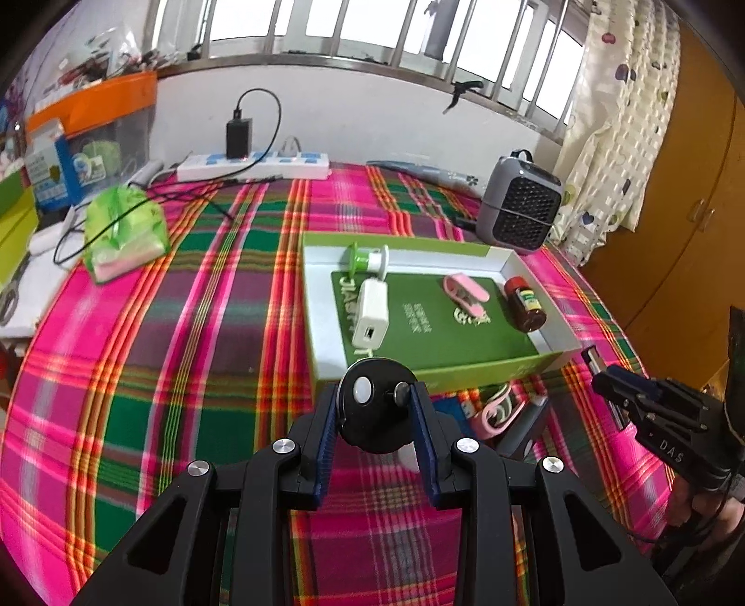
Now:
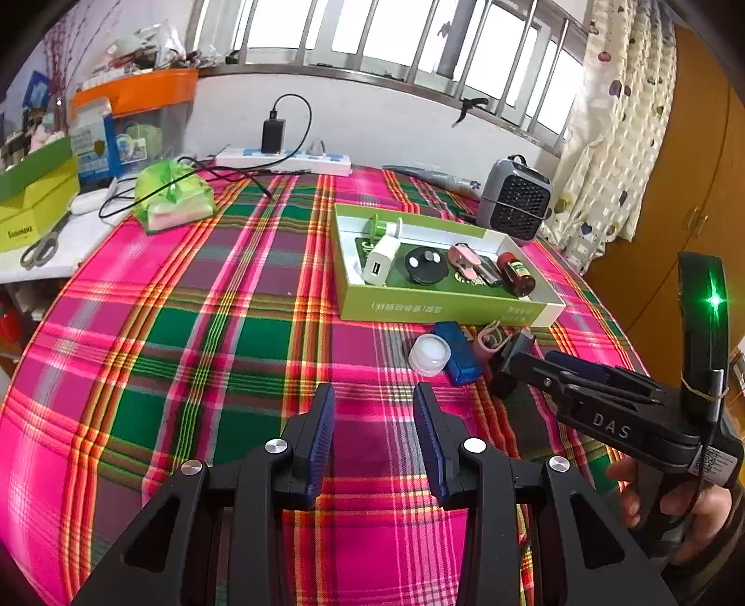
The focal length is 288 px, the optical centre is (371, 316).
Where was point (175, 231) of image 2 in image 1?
[125, 280]
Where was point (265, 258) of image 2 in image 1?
[222, 316]
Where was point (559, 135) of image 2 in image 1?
[559, 120]
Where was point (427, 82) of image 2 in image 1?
[414, 65]
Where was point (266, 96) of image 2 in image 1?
[234, 91]
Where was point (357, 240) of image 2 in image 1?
[334, 276]
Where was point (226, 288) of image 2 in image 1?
[179, 365]
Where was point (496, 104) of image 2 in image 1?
[491, 87]
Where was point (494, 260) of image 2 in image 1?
[498, 283]
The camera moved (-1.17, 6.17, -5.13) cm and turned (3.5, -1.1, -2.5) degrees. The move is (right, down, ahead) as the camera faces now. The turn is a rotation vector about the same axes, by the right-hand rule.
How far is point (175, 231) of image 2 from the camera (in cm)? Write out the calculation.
Match in image 1: (125, 280)
Lens distortion: too large to triangulate
Depth: about 25.8 cm
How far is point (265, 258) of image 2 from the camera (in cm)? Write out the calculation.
Match in image 1: (222, 316)
Lens distortion: too large to triangulate
Depth: about 25.4 cm
